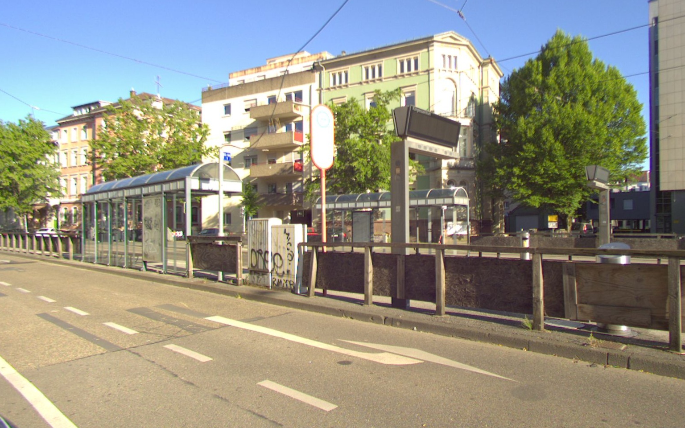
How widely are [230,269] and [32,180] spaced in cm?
5746

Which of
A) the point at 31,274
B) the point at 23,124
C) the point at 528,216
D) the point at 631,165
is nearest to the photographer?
the point at 31,274

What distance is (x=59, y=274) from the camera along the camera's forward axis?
48.4 feet

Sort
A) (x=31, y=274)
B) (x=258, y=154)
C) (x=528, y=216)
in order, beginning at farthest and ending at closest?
(x=528, y=216)
(x=258, y=154)
(x=31, y=274)

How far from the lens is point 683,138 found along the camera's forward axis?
31.4 meters

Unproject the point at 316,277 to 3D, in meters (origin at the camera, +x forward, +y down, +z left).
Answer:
(8.34, 1.16, 0.48)

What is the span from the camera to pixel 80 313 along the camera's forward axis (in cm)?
798

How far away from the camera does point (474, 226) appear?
34219mm

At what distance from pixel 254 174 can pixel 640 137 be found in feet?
107

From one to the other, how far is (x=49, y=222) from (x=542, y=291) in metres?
73.3

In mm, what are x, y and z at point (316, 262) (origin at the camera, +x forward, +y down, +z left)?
(8347, 889, 475)

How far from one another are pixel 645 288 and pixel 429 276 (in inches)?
110

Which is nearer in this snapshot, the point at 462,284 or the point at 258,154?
the point at 462,284

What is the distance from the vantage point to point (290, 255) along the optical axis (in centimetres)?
901

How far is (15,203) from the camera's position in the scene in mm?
58362

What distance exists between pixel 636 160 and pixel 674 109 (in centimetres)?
501

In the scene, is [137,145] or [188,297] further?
[137,145]

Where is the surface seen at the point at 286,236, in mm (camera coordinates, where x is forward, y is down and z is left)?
(8991, 435, 1105)

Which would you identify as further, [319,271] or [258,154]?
[258,154]

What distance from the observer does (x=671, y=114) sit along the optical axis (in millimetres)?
32013

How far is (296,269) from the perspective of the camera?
878cm

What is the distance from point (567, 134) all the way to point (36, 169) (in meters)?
60.1

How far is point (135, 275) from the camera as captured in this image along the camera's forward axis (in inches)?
504
